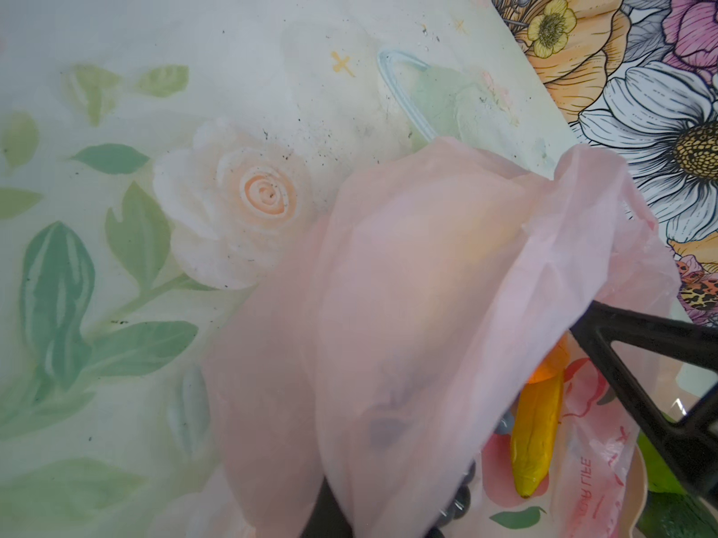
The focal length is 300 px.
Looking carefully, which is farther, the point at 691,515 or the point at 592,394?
the point at 691,515

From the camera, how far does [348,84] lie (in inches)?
9.54

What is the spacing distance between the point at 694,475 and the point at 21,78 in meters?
0.323

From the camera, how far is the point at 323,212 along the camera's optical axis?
206mm

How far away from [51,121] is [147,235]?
0.206 feet

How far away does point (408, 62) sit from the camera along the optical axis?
0.291 meters

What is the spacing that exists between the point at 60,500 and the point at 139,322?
0.066 meters

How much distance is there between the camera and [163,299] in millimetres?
149

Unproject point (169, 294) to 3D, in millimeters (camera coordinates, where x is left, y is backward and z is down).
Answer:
(94, -151, 12)

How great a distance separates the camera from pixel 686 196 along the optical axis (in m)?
0.481

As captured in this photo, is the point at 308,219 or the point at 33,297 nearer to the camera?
the point at 33,297

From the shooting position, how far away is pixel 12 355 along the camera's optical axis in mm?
121

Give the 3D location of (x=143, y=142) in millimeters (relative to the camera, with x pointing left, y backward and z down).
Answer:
(114, -158, -63)

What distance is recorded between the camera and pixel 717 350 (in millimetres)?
120

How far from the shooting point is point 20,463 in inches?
4.60

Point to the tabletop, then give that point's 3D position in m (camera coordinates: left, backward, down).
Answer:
(219, 70), at (0.088, -0.187, -0.117)

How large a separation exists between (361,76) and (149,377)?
24.9 centimetres

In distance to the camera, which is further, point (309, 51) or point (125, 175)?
point (309, 51)
